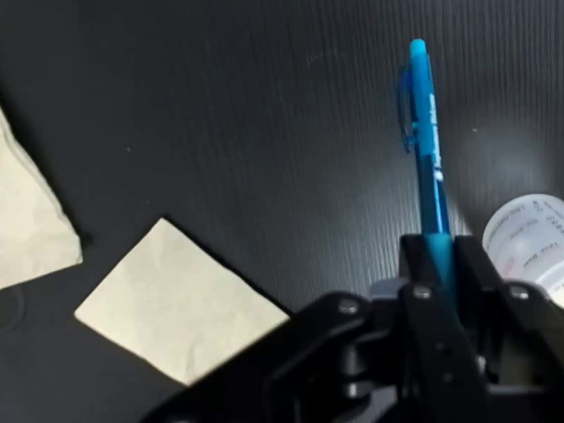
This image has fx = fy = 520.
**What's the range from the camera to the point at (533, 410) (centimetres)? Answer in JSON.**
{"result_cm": 8.6}

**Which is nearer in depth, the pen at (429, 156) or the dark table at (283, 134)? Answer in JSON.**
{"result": "pen"}

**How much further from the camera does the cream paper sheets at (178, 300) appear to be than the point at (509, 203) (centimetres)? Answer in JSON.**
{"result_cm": 5.4}

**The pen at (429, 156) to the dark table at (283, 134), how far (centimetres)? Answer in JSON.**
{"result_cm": 16.6}

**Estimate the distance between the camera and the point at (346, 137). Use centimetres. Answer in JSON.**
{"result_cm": 32.9}

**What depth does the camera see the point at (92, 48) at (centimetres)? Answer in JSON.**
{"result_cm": 31.9}

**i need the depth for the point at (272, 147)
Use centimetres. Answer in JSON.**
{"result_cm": 33.6}

